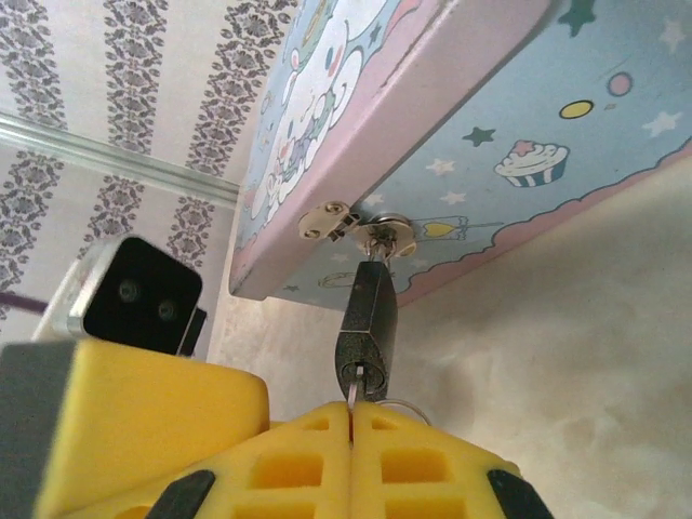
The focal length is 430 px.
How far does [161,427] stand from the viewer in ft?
0.273

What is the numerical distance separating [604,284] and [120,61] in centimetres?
67.1

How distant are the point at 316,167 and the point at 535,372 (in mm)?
86

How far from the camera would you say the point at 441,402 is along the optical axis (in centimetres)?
15.8

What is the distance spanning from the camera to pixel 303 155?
126 mm

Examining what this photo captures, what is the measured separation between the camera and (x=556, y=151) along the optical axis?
0.100m

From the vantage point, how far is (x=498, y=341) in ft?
0.458

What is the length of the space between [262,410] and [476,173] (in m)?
0.077

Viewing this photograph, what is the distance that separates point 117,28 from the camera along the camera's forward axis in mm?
534

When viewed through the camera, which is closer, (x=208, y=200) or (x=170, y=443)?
(x=170, y=443)

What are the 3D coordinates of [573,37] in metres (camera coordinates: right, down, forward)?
(0.040, -0.040, 0.075)

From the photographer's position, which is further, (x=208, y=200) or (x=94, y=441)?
(x=208, y=200)

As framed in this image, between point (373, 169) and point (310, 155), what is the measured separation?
2.3 cm

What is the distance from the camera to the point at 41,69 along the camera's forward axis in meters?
0.609

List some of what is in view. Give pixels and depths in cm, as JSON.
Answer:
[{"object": "key", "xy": [354, 380], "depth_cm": 10.5}, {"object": "table", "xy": [563, 324], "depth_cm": 11.9}]

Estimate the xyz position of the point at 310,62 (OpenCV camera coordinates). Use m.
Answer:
(-0.012, -0.069, 0.144)

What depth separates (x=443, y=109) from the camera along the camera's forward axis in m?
0.087
